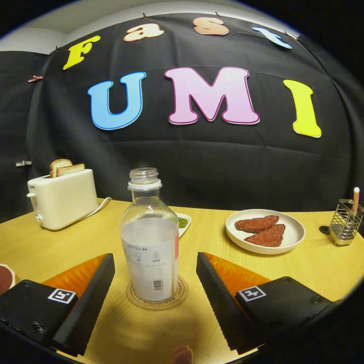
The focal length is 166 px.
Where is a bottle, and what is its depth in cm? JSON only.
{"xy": [150, 238], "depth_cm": 12.8}
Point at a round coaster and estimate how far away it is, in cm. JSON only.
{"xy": [157, 305], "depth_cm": 15.4}
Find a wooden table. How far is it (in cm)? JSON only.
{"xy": [47, 253], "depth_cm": 29.3}
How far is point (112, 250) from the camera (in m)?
0.31
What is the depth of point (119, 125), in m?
0.66
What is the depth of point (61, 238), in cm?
36.9
